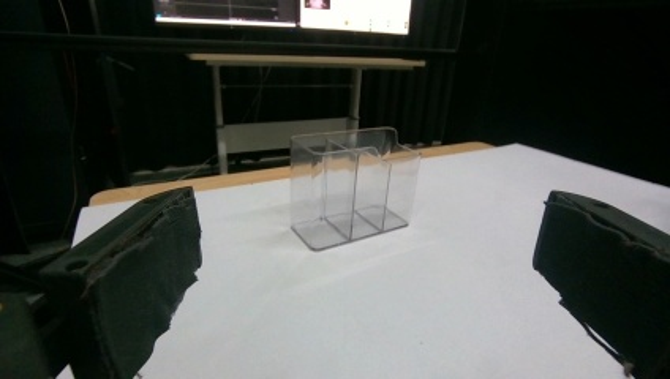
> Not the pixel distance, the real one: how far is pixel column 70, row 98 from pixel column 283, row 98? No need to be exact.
1.1 meters
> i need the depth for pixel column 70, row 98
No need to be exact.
1.2 meters
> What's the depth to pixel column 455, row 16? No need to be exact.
2.3 meters
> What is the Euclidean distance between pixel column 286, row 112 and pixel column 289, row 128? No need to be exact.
0.3 meters
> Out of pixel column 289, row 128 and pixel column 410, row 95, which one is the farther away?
Pixel column 410, row 95
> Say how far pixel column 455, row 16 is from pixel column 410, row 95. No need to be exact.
0.6 meters
